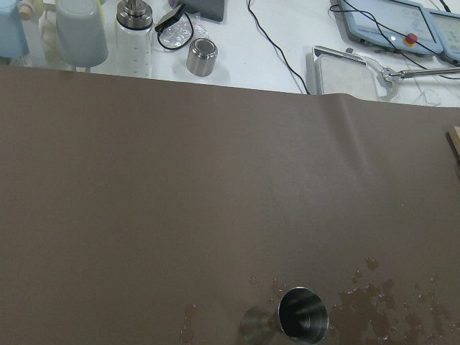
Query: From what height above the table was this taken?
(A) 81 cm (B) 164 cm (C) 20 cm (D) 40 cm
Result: D
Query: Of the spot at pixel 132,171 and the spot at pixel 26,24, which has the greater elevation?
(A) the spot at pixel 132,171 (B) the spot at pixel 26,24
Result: B
